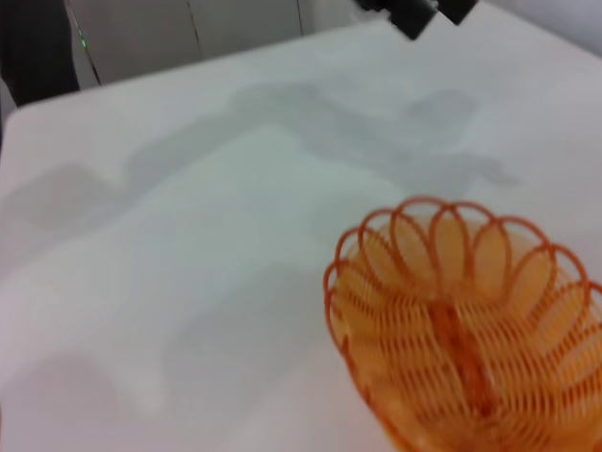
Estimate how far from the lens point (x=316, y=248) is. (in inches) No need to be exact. Approximately 17 inches.
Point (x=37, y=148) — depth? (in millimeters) Estimated at 594 millimeters.
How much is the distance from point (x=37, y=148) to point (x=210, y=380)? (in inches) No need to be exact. Estimated: 14 inches.
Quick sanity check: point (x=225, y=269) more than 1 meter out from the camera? No.
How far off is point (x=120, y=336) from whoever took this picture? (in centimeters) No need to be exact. I'd say 39 centimeters.
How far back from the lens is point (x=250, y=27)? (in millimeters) Around 1999 millimeters.
